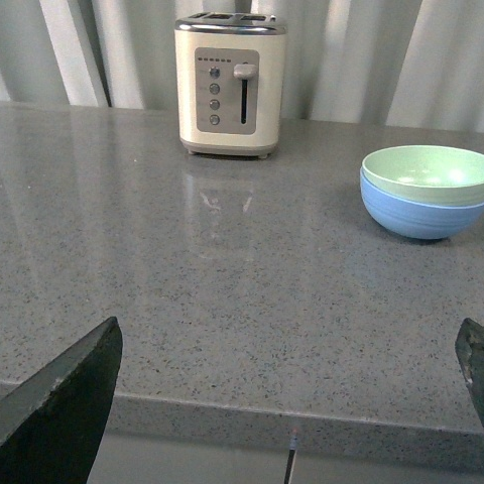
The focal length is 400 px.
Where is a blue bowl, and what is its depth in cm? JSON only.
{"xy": [405, 217], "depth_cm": 39.3}
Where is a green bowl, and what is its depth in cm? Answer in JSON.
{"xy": [437, 175], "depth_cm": 46.2}
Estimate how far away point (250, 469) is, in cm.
27.0
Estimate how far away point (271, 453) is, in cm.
26.3
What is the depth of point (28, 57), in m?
0.806
